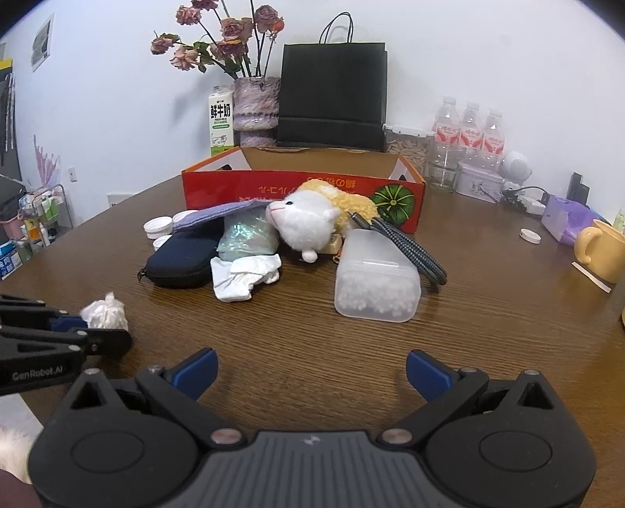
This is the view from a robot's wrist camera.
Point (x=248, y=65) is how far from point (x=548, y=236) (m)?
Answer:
0.766 meters
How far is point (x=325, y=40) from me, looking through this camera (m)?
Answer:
0.564 meters
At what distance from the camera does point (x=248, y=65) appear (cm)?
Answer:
55.4 centimeters
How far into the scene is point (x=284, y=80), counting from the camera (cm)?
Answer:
57.4 centimeters
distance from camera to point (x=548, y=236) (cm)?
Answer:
41.6 centimeters
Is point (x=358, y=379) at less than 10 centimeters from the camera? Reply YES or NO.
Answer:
NO
